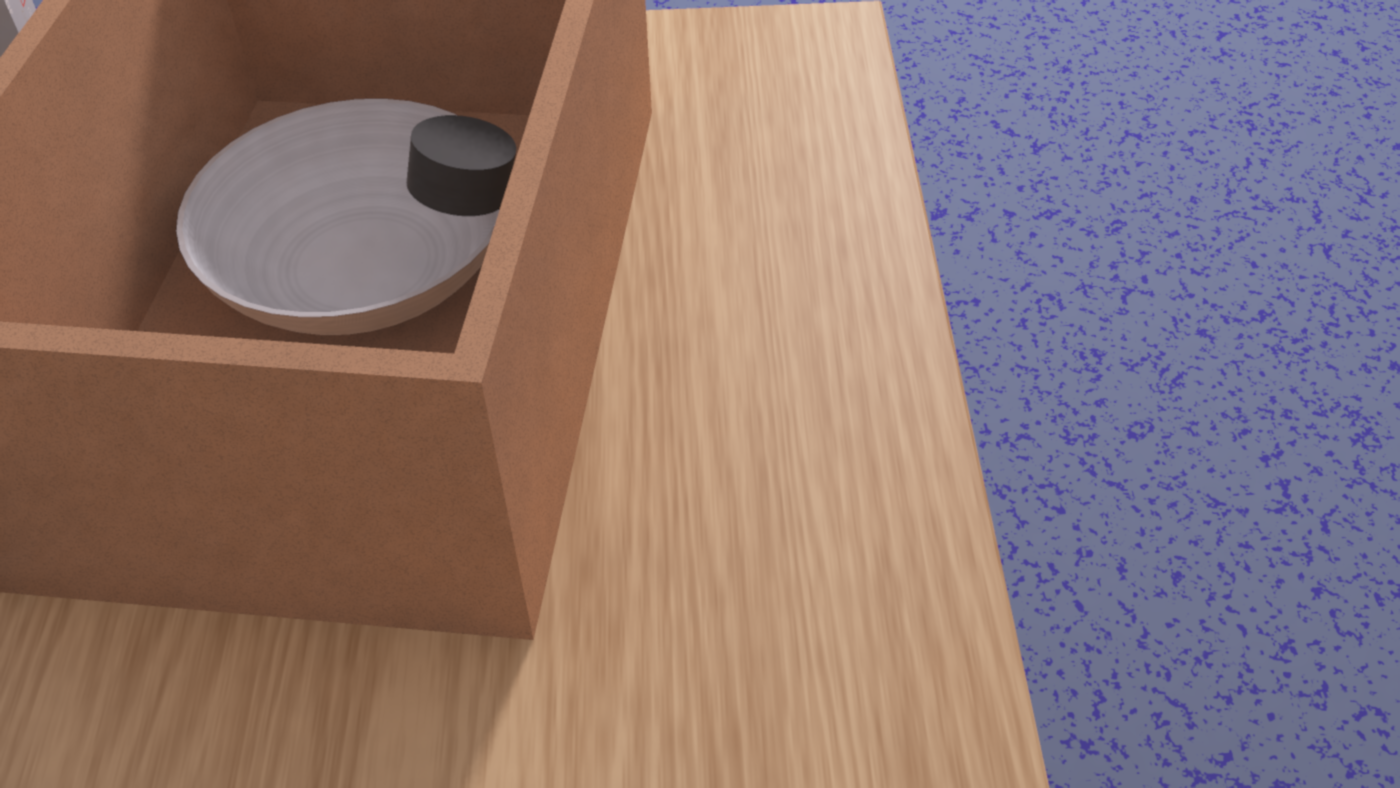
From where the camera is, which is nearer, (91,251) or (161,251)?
(91,251)

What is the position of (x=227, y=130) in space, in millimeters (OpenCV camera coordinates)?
(-282, -157, 857)

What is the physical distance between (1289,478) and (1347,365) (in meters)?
0.200

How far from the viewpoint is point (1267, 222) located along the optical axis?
72.23 inches

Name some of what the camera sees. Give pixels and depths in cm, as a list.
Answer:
- bowl (326, 222): 81.3 cm

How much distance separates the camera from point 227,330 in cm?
76.4

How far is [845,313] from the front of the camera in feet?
2.514

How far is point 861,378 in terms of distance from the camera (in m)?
0.735

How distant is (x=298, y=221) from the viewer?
31.88 inches

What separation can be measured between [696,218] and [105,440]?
36.6 centimetres

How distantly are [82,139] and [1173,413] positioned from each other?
1258mm

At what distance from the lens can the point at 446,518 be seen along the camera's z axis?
1.881 feet

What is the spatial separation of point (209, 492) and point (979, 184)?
146.9 cm

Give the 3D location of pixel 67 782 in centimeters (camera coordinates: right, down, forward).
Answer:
(-26.2, 16.1, 59.5)

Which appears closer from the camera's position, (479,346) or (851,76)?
(479,346)

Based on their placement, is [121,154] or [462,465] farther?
[121,154]

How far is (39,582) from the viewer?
2.126ft

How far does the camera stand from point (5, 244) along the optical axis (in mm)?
639
